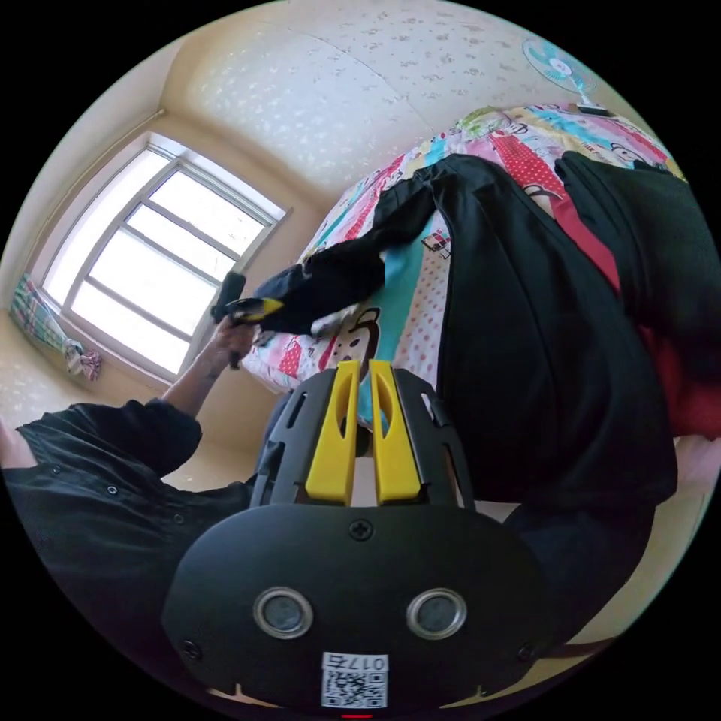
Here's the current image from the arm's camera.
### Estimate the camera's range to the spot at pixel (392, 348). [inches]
14.5 in.

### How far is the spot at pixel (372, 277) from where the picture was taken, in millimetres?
465 mm.

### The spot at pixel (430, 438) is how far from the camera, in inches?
2.9 in.

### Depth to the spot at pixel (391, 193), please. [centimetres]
70.9 cm.

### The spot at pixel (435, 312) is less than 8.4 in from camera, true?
No.

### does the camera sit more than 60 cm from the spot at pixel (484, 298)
No.

